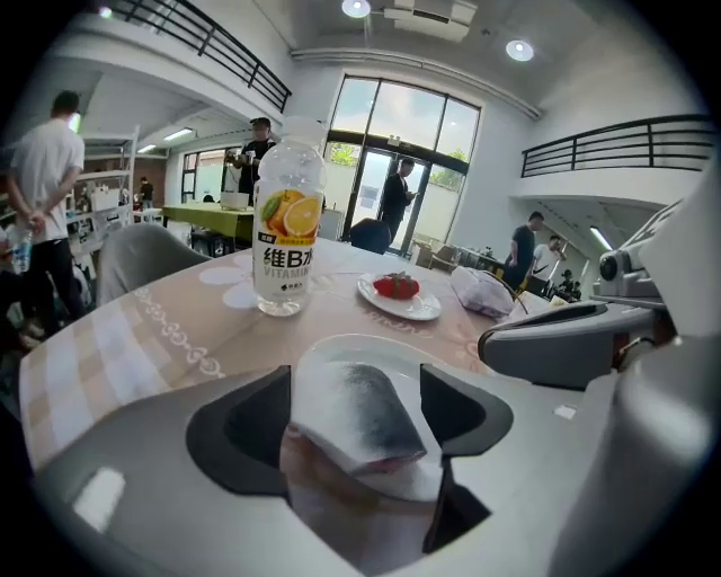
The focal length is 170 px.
Does the spot at pixel (389,342) lie farther from the camera than the spot at pixel (481,291)?

No.

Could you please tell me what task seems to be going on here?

The gripper seems to be picking up or putting down the grey and white item on a plate.

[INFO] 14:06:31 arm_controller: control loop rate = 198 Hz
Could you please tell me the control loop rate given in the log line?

The log line gives a control loop rate of 198 Hz.

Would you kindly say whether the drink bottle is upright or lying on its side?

The bottle is standing upright.

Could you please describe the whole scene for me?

A gripper is over a table with a patterned cloth, where there are plates with items on them, a labelled bottle and a whitish plastic bag. Behind the table is a bright, high-ceilinged room with black railings, tall glass doors and several people standing around.

